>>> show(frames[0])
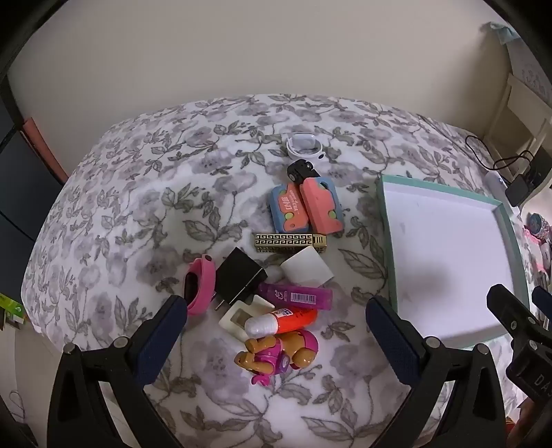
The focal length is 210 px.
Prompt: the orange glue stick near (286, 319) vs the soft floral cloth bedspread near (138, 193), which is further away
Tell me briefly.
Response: That would be the soft floral cloth bedspread.

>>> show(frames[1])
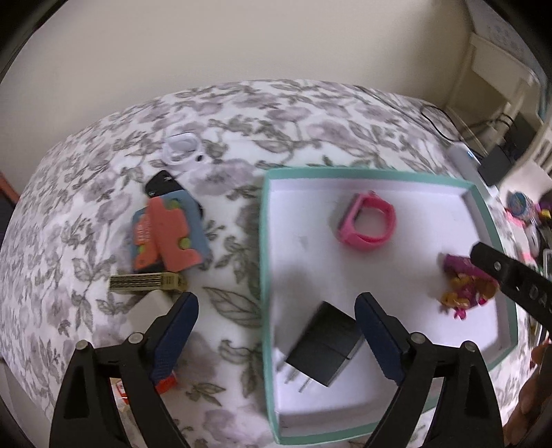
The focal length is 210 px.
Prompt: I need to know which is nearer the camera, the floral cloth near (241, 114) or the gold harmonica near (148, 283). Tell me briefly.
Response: The gold harmonica is closer.

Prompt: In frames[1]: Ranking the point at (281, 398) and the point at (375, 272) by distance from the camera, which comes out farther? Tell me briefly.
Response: The point at (375, 272) is farther.

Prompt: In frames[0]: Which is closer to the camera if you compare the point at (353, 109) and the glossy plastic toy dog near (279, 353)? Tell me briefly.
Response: The glossy plastic toy dog near (279, 353) is in front.

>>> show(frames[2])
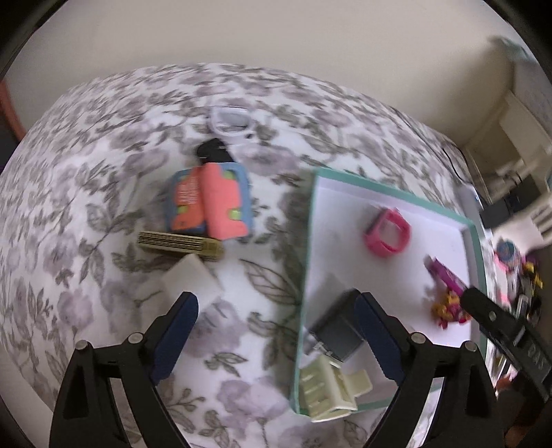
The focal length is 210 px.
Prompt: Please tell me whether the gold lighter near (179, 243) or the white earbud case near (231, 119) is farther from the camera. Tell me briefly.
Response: It's the white earbud case.

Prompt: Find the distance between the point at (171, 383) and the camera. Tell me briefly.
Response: That's 13.7 centimetres.

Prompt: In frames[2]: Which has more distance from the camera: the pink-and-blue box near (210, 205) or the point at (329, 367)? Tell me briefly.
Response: It would be the pink-and-blue box near (210, 205).

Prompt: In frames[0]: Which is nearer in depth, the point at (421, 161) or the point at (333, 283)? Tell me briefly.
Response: The point at (333, 283), it seems.

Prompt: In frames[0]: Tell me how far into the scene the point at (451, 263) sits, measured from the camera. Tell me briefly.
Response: 21.4 centimetres, roughly.

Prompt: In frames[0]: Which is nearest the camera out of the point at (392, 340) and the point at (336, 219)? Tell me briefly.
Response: The point at (392, 340) is closer to the camera.

